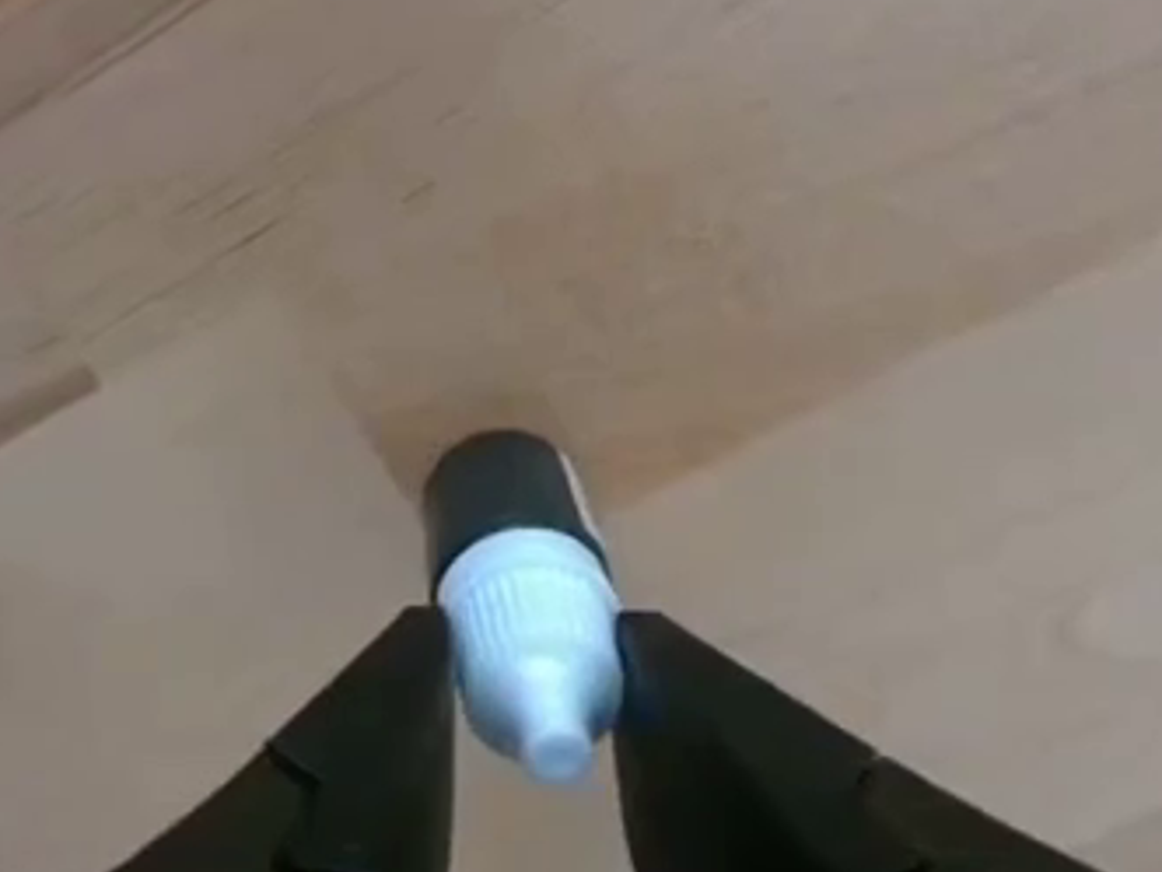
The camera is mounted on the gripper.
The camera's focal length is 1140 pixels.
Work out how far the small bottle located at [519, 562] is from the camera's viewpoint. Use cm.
around 10.3 cm
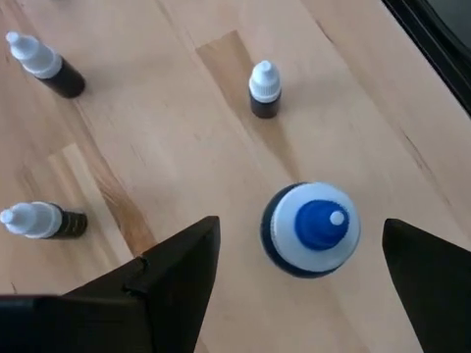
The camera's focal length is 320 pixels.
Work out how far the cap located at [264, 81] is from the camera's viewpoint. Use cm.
around 16.3 cm
